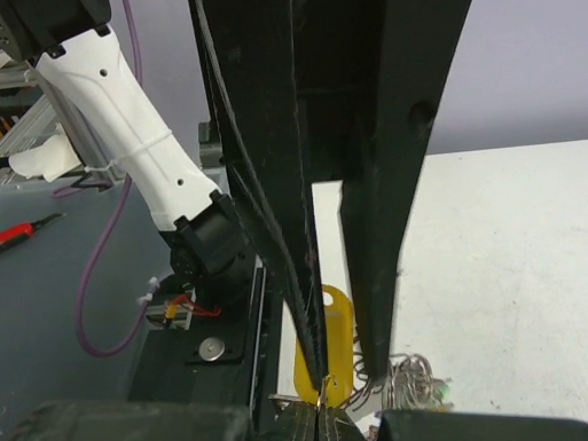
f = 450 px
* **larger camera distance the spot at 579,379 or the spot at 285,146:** The spot at 579,379
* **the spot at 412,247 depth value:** 0.56 meters
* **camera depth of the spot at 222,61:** 0.10 meters
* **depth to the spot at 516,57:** 0.63 meters
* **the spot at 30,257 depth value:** 0.68 meters
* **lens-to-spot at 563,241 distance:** 0.53 meters
